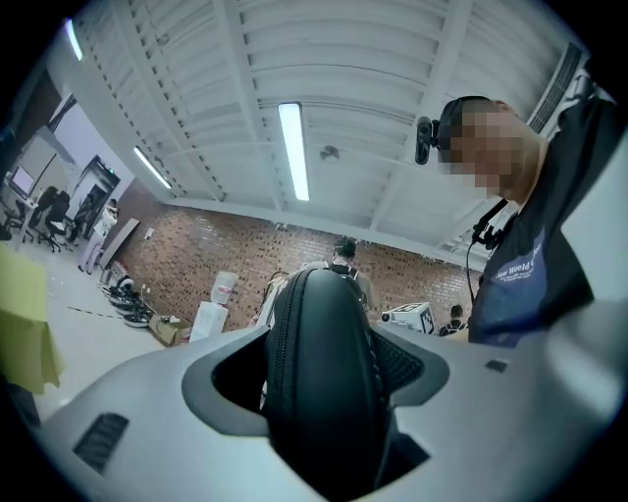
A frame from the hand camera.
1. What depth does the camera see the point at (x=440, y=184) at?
4.9 ft
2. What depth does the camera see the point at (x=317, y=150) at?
5.4 ft
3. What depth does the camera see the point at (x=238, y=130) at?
5.0 ft
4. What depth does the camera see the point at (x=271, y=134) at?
5.0 ft
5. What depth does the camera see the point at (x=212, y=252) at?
7.7 ft
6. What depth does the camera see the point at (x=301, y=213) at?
8.8 ft
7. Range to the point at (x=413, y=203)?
6.3 ft
